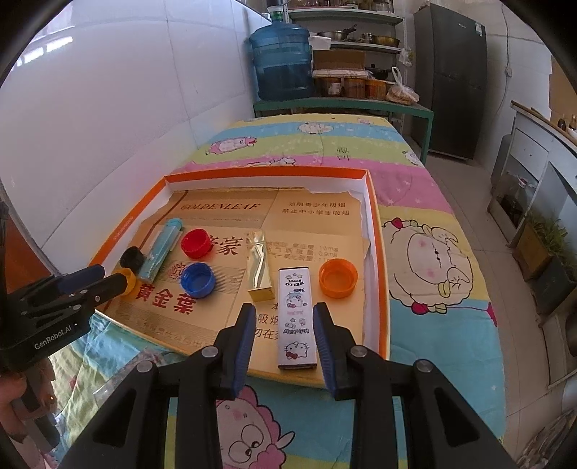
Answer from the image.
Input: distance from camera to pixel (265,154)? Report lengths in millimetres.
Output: 376 mm
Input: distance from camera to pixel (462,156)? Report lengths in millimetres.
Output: 1425 mm
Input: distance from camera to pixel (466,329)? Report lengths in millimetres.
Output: 129 mm
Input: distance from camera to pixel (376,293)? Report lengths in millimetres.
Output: 151 mm
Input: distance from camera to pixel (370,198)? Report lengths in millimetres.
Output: 212 mm
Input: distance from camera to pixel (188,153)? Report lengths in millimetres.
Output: 468 mm
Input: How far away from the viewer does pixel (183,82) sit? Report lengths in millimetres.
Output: 381 mm
